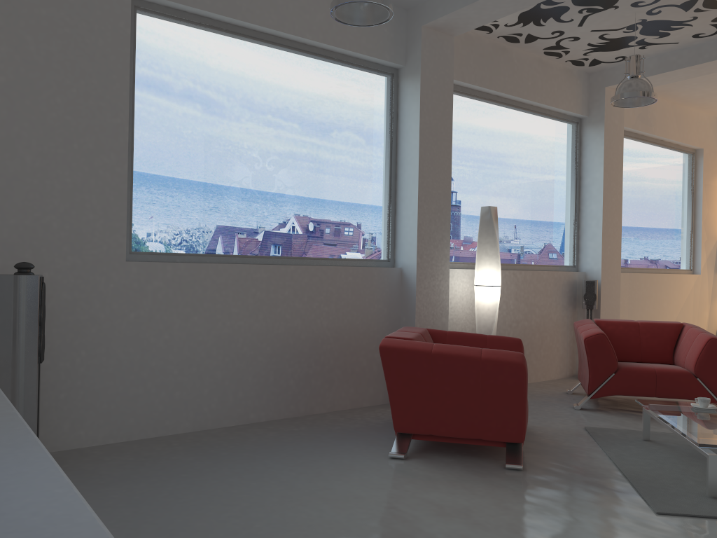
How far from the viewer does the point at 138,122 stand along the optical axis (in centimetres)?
429

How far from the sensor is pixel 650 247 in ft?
27.2

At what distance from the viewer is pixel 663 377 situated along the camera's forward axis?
5192 millimetres

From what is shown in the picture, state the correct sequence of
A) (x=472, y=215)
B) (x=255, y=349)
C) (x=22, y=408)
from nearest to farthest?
(x=22, y=408)
(x=255, y=349)
(x=472, y=215)

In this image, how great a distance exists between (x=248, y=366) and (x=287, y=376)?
1.15 feet

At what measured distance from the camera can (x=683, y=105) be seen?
8468 millimetres

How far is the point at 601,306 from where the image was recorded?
7.06 m

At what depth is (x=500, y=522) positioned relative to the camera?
294 cm

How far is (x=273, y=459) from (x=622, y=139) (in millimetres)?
5673

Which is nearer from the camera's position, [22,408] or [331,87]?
[22,408]

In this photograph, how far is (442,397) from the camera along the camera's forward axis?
3917 mm

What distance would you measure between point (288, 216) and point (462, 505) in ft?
8.86

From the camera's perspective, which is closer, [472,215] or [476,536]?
[476,536]

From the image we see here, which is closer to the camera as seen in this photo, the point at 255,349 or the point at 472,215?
the point at 255,349

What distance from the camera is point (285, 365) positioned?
4.86 meters

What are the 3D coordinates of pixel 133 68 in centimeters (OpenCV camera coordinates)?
(-154, -137, 425)

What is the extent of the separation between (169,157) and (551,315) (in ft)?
14.5

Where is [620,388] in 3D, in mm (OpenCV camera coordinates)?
(2221, 1014, 5274)

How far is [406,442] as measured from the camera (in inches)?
155

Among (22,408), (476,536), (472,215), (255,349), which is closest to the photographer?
(476,536)

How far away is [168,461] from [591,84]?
6.13m

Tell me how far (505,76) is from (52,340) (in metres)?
4.85

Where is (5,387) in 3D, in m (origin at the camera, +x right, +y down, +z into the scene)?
(-1.90, 0.64, 3.35)
